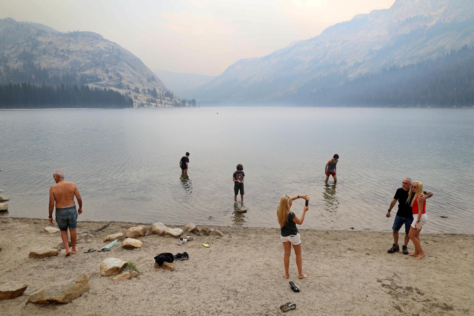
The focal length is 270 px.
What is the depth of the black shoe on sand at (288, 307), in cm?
649.2
